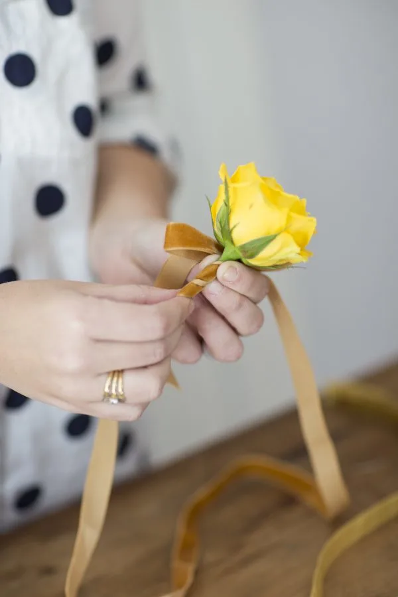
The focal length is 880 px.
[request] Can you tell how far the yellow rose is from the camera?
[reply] 44.5 cm.
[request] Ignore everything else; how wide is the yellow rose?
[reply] 6.2 cm.
